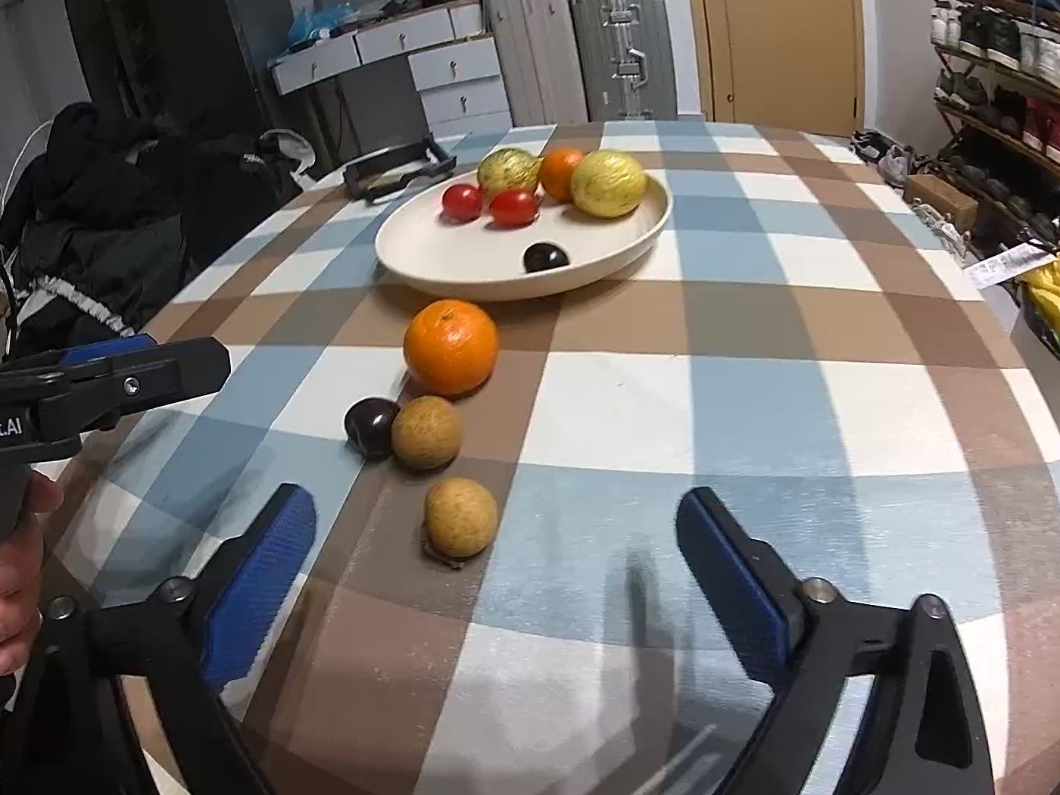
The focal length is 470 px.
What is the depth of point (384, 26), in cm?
155.8
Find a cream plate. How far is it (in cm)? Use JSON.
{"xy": [437, 255], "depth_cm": 32.6}
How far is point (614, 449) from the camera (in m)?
0.177
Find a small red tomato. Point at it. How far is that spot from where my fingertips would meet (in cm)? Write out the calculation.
Where the fingertips would meet: pixel (498, 496), depth ~ 12.9 cm
Small red tomato: pixel (512, 207), depth ~ 32.1 cm
Ahead = object depth - fingertip depth = 32.1 - 12.9 = 19.2 cm
Right of the fingertips ~ 1.2 cm
Down from the fingertips ~ -15.2 cm
Distance = sqrt(ahead**2 + right**2 + down**2) = sqrt(19.2**2 + 1.2**2 + (-15.2)**2) = 24.5 cm
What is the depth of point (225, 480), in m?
0.202
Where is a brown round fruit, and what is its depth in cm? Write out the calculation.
Pixel: (428, 430)
Edges: (427, 396), (427, 469)
Apparent span = 469 - 396 = 73 px
Physical span ~ 2.9 cm
Distance from the camera = focal length * physical span / apparent span = 470 * 2.9 / 73 = 18.7 cm
